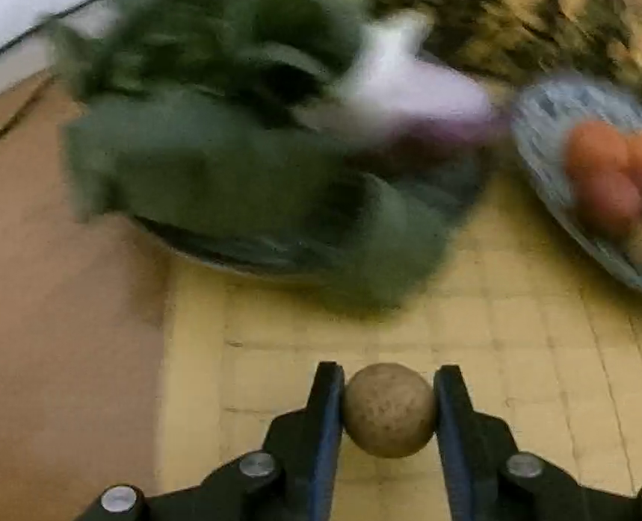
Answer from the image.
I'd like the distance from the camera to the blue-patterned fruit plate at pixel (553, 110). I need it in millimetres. Close to 232 millimetres.
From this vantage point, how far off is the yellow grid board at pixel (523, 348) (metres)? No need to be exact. It's about 0.16 metres away.
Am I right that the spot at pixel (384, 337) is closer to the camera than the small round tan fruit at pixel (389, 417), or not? nope
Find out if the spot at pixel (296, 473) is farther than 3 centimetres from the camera yep
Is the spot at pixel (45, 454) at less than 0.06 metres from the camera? nope
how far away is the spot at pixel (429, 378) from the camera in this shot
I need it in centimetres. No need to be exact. Somewhere near 15 centimetres.
